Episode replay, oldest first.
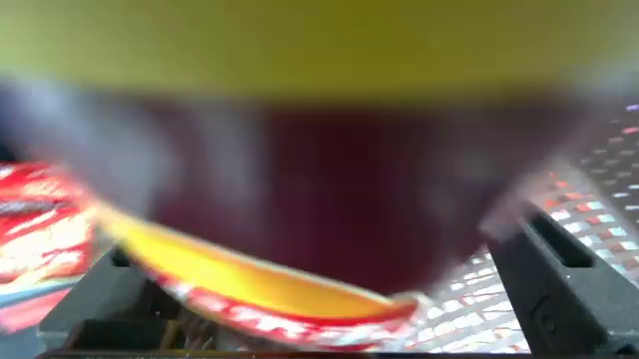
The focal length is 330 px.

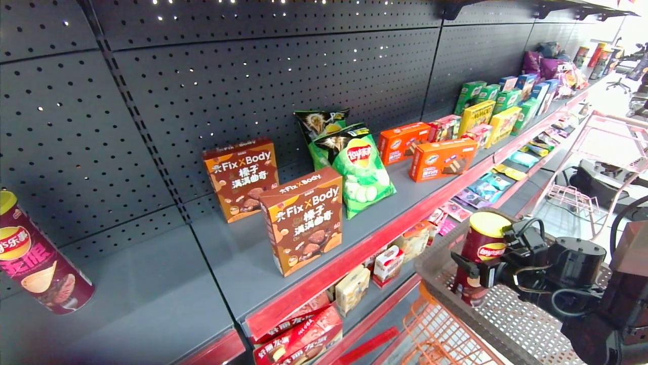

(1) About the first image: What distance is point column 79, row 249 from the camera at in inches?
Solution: 16.3
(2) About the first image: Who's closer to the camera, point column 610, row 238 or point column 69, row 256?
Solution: point column 610, row 238
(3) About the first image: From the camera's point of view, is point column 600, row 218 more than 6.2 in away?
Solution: Yes.
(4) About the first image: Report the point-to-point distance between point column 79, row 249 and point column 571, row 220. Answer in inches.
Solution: 20.8
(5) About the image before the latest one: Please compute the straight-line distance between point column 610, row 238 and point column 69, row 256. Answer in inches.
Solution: 22.3
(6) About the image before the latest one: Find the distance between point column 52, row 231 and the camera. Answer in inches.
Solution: 16.2
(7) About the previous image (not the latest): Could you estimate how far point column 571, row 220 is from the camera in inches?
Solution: 10.1
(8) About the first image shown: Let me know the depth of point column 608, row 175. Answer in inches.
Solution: 9.3
